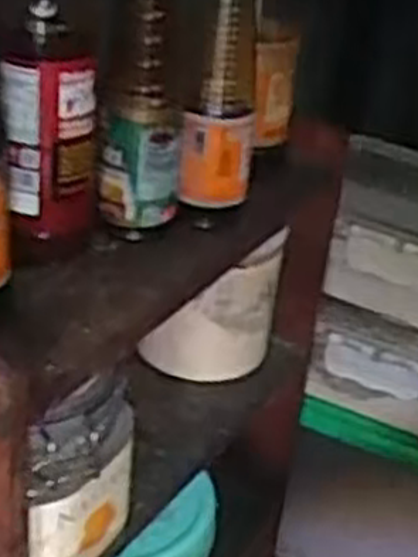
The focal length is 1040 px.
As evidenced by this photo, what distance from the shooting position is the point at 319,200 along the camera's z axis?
0.663 m

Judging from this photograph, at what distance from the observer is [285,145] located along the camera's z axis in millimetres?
614

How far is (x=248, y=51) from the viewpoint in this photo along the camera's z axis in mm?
523

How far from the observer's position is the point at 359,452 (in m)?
0.753

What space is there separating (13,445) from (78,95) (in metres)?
0.159

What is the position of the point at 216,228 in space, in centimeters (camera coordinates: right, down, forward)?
(0.4, -2.6, 55.7)

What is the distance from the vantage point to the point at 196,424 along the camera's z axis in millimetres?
627

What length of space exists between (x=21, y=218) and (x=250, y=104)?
13.1cm

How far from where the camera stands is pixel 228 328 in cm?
63.6

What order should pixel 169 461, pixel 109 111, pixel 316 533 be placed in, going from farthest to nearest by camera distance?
pixel 316 533 → pixel 169 461 → pixel 109 111

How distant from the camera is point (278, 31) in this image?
579mm

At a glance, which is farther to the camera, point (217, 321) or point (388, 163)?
point (388, 163)

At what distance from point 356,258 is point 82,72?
11.90 inches

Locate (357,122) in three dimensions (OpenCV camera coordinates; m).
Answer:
(0.154, -0.159, 1.107)

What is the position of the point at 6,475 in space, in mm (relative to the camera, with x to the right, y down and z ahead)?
(-83, 80, 416)

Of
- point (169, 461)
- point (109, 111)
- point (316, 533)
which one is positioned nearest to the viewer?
point (109, 111)

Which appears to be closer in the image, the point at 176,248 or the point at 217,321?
the point at 176,248

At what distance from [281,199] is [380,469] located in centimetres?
23.8

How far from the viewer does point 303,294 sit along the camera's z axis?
686 millimetres

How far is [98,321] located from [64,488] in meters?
0.076

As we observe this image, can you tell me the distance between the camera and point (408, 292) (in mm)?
697

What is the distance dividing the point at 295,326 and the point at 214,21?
0.249 metres
